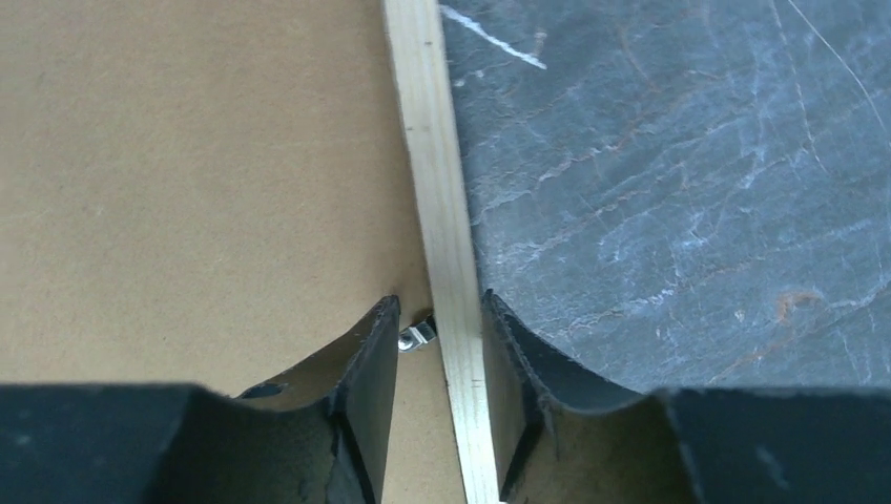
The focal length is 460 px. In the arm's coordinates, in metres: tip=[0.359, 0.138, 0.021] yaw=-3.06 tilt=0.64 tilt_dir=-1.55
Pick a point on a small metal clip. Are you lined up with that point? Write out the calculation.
Small metal clip: pixel (418, 333)
Going straight down, the gripper lands at: (437, 294)
Error right in the image ≈ -0.006 m
Error up in the image ≈ -0.014 m
Image right, in the arm's axes = (cos(yaw), sin(yaw)) = (cos(-3.06), sin(-3.06)) = (-0.997, -0.082)
Image up, in the arm's axes = (-sin(yaw), cos(yaw)) = (0.082, -0.997)
Move = error right · image right + error up · image up = -0.006 · (-0.997, -0.082) + (-0.014) · (0.082, -0.997) = (0.005, 0.014) m
New position = tip + move = (0.359, 0.138) + (0.005, 0.014) = (0.364, 0.152) m
Distance to move = √(0.005² + 0.014²) = 0.015 m
Lined up (within 0.02 m)? 0.015 < 0.02, so yes
